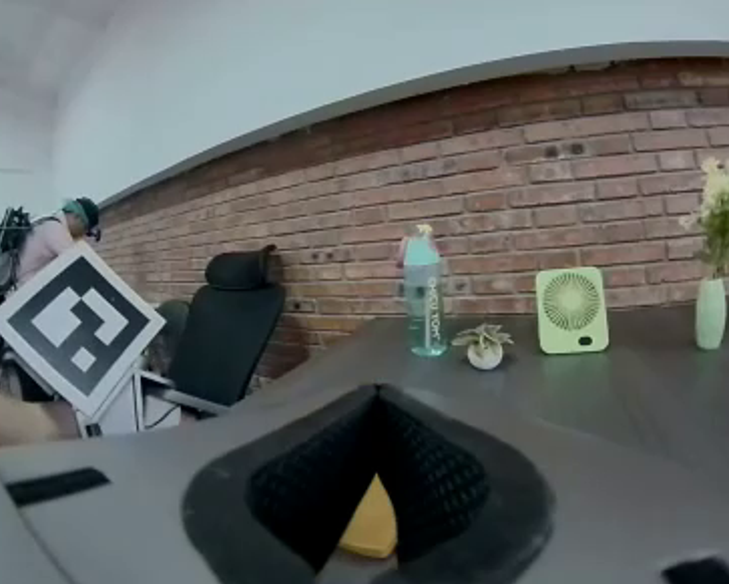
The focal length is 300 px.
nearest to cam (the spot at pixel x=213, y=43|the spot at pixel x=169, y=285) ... spot at pixel x=213, y=43
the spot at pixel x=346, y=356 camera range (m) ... 0.691
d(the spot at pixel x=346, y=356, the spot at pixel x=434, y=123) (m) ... 0.696
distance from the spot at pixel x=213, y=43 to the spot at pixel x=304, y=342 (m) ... 1.314
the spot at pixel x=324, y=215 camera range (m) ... 1.018
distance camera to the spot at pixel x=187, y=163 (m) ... 1.167
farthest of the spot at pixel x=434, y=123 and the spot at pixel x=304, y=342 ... spot at pixel x=304, y=342
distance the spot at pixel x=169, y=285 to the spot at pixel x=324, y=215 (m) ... 1.108
